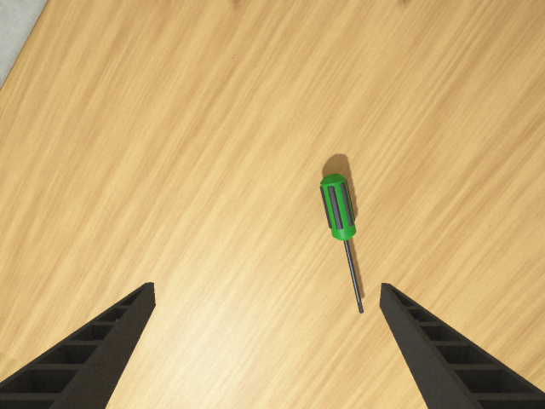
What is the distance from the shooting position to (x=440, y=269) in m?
0.280

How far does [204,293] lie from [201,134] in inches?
4.65

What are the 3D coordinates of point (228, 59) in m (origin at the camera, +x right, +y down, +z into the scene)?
(-0.028, -0.093, 0.237)

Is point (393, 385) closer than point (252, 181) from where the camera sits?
No

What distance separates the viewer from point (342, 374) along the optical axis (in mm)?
301

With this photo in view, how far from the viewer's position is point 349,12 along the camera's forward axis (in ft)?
0.762

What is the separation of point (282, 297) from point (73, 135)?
185 millimetres

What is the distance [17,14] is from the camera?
2.569 ft

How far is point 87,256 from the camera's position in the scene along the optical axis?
0.269 m

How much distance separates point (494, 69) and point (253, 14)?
0.527 feet

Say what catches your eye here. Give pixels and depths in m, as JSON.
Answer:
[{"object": "screwdriver", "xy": [341, 218], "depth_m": 0.248}]

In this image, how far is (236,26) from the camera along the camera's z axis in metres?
0.232

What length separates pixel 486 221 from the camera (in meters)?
0.271

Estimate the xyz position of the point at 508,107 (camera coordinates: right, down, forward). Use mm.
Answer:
(159, -65, 250)

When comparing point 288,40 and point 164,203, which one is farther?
point 164,203

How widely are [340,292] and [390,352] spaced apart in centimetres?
6.8

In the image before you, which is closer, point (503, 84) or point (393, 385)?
point (503, 84)

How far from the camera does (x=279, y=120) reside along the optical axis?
24.8cm
